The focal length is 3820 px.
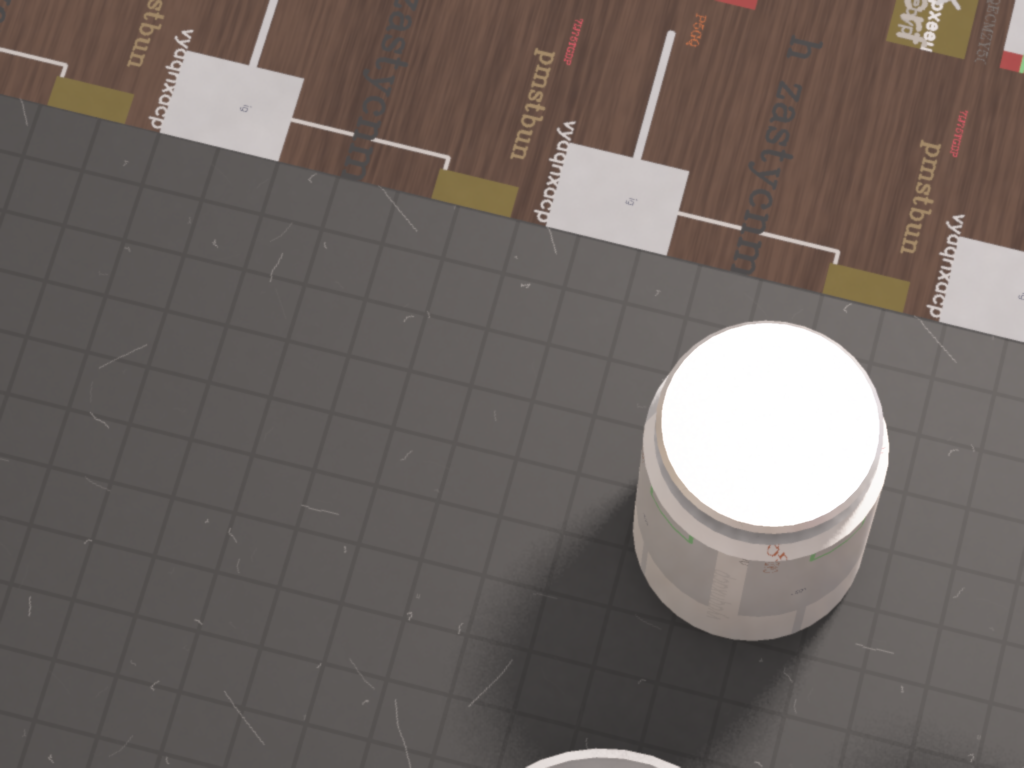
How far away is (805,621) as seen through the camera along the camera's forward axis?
4.392 ft

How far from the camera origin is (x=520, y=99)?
2.303 meters

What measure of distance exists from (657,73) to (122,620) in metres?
1.022

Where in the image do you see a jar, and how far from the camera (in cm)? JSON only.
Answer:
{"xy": [759, 480], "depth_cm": 125.6}

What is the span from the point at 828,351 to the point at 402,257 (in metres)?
0.199

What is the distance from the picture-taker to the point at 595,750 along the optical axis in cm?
130.3

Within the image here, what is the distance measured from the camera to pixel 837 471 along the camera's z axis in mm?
1257

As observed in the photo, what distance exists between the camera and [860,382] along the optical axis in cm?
126.9

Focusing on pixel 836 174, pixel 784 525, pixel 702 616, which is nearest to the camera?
pixel 784 525

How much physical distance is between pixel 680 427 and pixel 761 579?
0.204ft

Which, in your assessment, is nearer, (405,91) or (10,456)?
(10,456)

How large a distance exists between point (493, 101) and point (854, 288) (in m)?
0.246

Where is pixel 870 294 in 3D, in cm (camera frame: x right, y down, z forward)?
(21.2, -5.3, 225.7)

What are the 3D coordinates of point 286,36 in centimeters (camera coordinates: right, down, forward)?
(-13.7, -21.1, 231.7)

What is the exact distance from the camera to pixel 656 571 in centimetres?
133.2

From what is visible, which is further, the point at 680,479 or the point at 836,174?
the point at 836,174

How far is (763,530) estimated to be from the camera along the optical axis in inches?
49.24

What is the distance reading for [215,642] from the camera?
134.8cm
